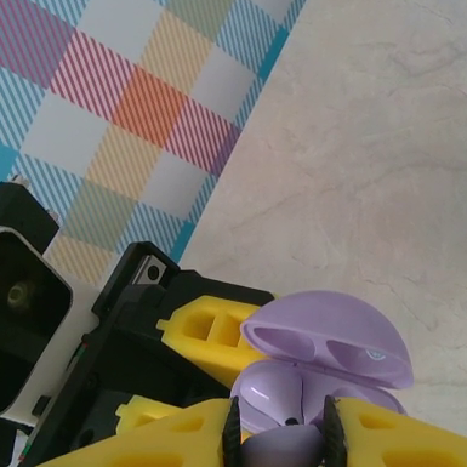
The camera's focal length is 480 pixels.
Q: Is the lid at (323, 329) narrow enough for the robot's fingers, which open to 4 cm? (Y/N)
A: Y
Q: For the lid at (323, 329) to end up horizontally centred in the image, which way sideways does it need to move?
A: Left
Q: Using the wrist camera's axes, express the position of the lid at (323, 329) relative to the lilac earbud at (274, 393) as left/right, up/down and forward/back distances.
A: 1.2 cm right, 1.7 cm up and 0.4 cm back
